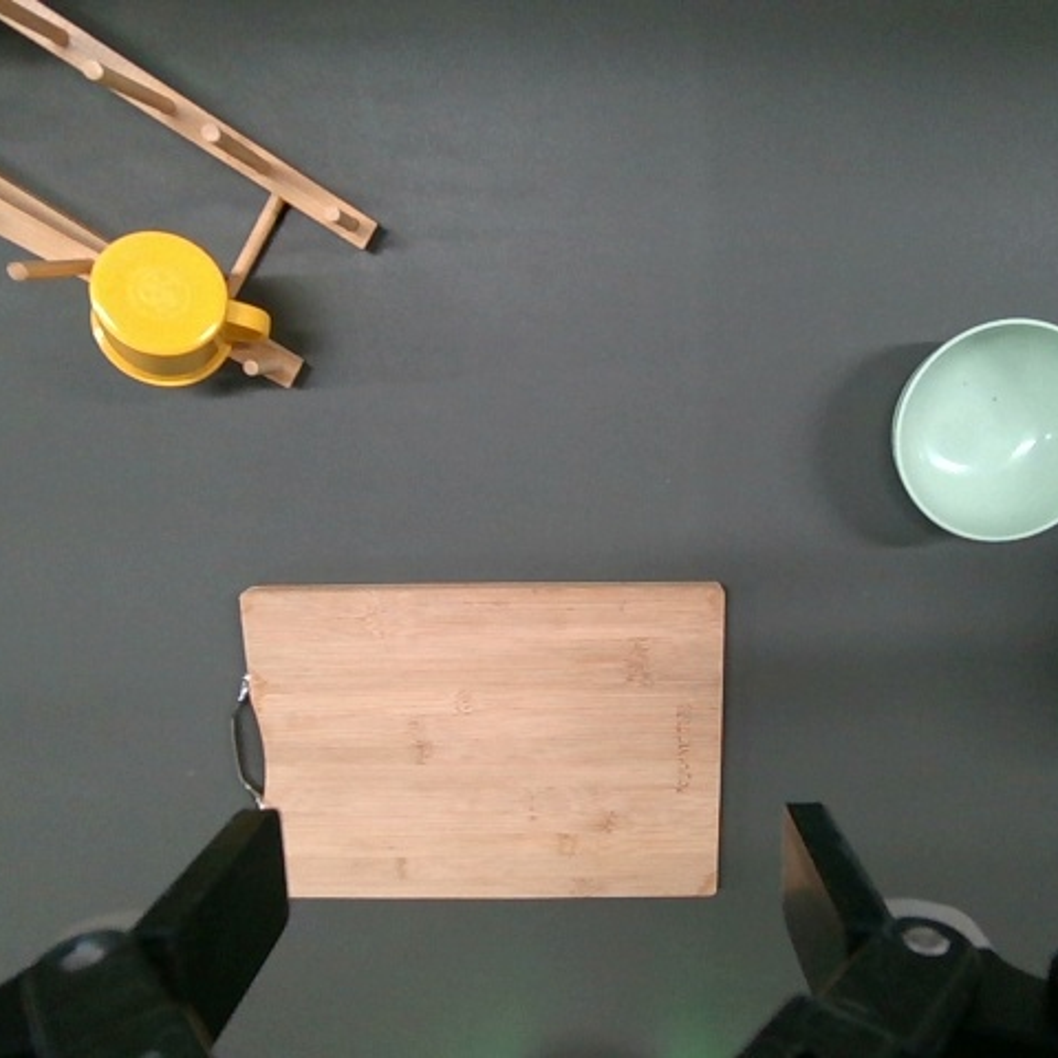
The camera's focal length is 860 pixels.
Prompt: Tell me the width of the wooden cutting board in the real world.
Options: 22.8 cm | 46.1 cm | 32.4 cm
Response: 32.4 cm

